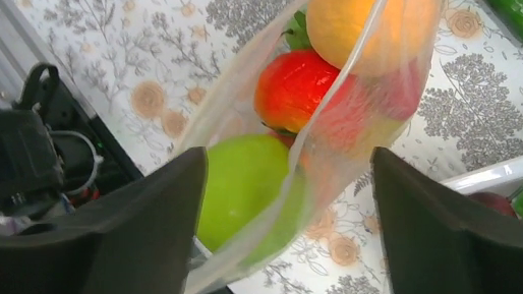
To line the gripper up with the green vegetable @ (x=518, y=10), it needs to move 8in to the right.
The orange fruit @ (x=337, y=14) has a depth from the camera of 9in.
To be in line with the orange fruit @ (x=337, y=14), the fingertips should slide 1in to the right.
